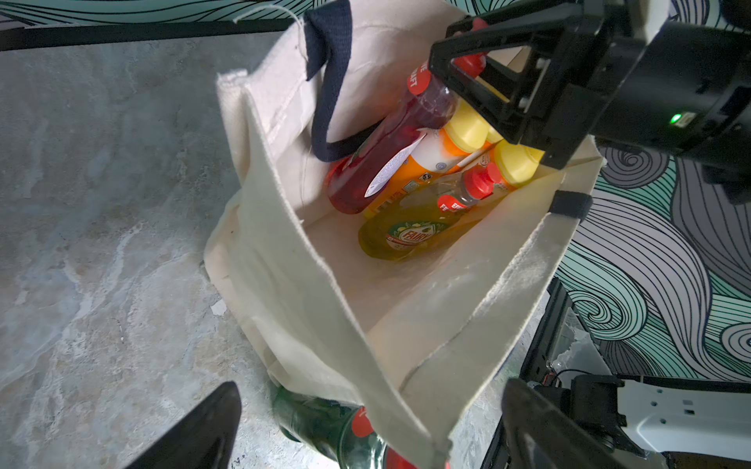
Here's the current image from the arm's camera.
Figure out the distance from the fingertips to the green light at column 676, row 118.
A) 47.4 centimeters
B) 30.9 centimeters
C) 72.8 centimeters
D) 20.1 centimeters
D
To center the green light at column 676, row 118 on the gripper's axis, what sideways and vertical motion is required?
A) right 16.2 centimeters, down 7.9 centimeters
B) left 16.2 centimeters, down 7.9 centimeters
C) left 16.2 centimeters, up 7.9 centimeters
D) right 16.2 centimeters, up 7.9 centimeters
D
